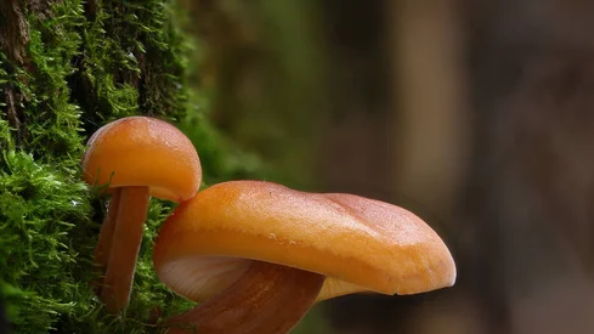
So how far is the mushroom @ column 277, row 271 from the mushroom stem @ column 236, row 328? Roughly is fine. Approx. 1 cm
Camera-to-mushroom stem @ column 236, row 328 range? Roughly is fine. Approx. 15 cm
